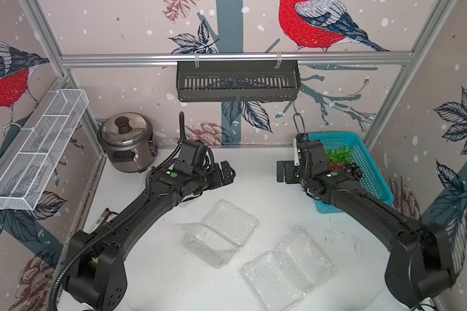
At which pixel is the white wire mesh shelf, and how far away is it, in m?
(22, 187), 0.710 m
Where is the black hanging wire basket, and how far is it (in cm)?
(206, 80), 108.6 cm
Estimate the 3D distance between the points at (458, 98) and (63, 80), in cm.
121.5
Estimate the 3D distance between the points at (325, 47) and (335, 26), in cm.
7.0
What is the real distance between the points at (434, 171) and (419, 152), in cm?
9.3
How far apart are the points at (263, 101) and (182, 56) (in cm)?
36.6
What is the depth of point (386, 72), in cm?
100.3
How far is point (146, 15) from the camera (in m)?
0.874
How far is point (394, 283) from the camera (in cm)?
49.5
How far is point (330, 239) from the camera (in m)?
0.951
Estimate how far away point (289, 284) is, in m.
0.853
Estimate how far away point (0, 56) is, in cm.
73.0
